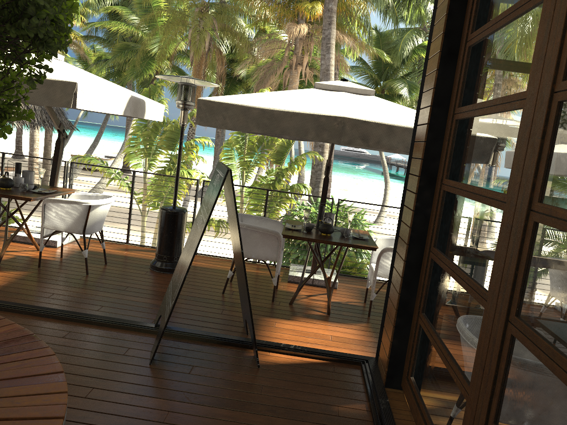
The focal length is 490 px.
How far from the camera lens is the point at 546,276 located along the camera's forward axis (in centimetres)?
173

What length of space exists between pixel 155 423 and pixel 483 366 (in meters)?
1.75

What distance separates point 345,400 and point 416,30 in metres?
31.5

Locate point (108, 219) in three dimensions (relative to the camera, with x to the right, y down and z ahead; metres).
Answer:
(-6.39, 0.59, 17.91)

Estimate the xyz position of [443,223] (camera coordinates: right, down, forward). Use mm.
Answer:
(1002, 126, 3068)

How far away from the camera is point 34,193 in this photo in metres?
5.04

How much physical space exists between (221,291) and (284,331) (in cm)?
109

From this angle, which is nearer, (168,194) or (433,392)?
(433,392)

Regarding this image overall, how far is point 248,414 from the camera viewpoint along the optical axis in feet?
9.55

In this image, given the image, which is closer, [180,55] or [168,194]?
[168,194]

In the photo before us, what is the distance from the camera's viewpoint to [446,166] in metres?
3.16

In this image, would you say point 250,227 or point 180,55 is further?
point 180,55

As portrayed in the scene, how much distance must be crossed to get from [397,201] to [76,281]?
42.2 metres

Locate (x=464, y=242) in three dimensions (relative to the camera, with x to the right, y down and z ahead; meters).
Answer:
(0.97, 0.21, 2.64)

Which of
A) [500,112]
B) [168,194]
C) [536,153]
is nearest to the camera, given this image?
[536,153]

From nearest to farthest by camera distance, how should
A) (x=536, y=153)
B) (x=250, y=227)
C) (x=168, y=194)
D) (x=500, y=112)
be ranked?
(x=536, y=153) < (x=500, y=112) < (x=250, y=227) < (x=168, y=194)

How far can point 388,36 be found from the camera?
32.6 meters

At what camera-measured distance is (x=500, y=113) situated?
2376 mm

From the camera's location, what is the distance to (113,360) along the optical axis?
334cm

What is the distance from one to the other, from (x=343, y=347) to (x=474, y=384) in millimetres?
1976

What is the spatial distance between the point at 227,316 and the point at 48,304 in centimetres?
152

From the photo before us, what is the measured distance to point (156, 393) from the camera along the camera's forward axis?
3003 millimetres

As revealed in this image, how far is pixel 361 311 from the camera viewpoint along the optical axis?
5058 millimetres
